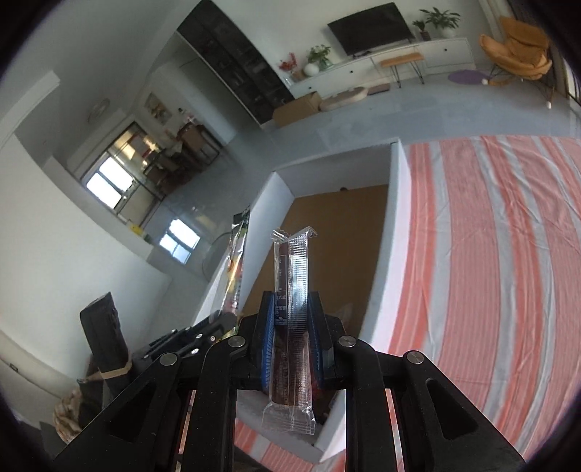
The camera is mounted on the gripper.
how far away is pixel column 436, row 179 from the camera in this shot
1) 25cm
2) 75cm
3) 36cm
4) 52cm
3

is pixel column 227, row 62 closer than 170cm to the camera
1) Yes
2) No
2

How far from the camera would you say pixel column 285, row 425 is?
1) 5cm
2) 10cm
3) 2cm
4) 22cm
2

